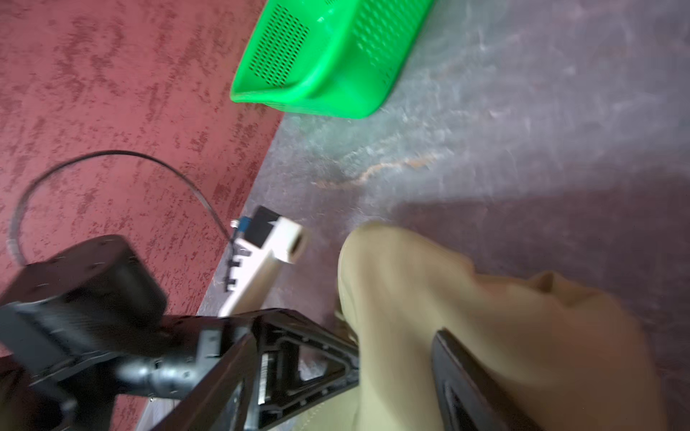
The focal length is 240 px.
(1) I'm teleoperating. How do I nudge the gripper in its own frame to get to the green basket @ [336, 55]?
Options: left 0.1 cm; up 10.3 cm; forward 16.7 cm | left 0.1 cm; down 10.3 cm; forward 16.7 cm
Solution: left 0.1 cm; up 10.3 cm; forward 16.7 cm
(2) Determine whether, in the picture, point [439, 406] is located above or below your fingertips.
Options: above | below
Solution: below
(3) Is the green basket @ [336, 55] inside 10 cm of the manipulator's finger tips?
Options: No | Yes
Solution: No
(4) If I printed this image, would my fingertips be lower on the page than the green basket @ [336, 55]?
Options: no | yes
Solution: yes
